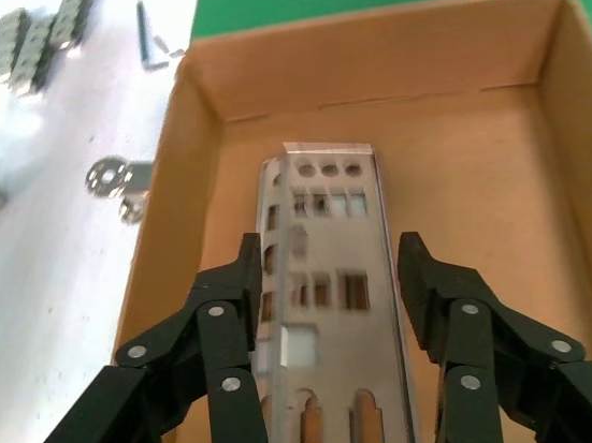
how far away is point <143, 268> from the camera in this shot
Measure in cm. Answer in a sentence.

Point <143, 268> has a depth from the camera of 19.8 cm.

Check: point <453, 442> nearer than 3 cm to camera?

Nope.

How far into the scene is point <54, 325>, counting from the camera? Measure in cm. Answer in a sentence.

Point <54, 325> sits 36.8 cm from the camera.

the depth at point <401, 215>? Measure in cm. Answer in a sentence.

From the lens, point <401, 215> is about 22.9 cm away.

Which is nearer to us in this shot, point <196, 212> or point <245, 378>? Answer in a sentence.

Looking at point <196, 212> and point <245, 378>, what sits nearer the lens is point <245, 378>.

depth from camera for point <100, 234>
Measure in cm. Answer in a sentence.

The camera depth at point <100, 234> is 40.3 cm.

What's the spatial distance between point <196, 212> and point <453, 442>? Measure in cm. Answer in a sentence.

Going straight from point <196, 212> to point <453, 442> covers 18.6 cm.

